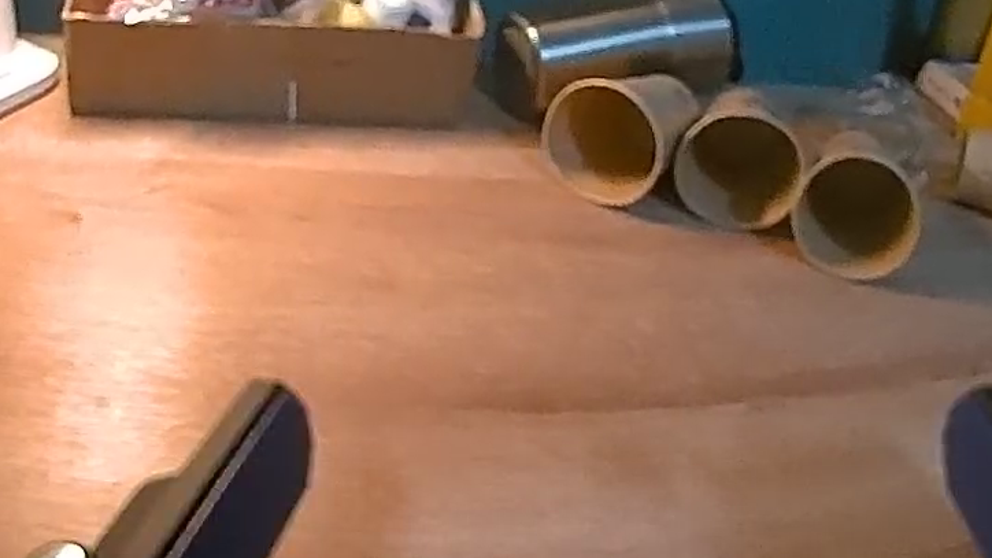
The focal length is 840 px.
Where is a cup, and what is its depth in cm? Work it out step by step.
Position in the image: (613, 139)
Opposite edges: (577, 192), (642, 76)
Size in the image = sqrt((642 - 577)^2 + (192 - 76)^2) = 133 px
Real size: about 7.9 cm
Distance = focal length * real size / size in the image = 840 * 7.9 / 133 = 49.9 cm
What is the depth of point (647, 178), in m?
0.479
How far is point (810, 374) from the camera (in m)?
0.387
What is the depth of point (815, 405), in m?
0.369
